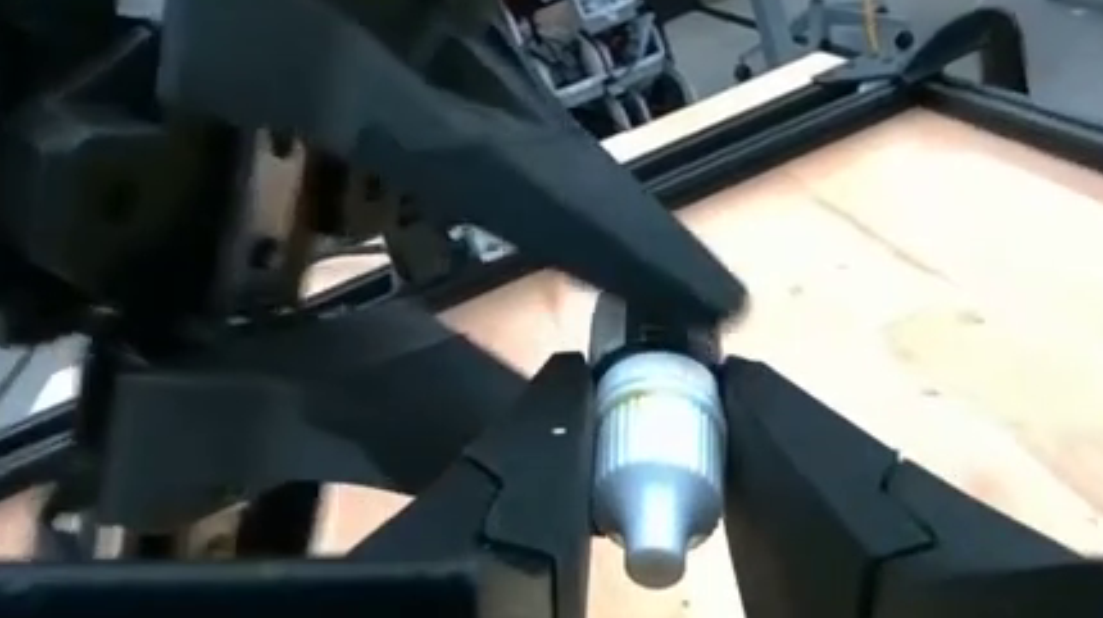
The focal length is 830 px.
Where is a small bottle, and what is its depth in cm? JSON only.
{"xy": [655, 452], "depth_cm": 9.1}
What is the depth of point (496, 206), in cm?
10.6
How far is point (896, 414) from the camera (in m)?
0.350
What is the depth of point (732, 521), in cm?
9.1
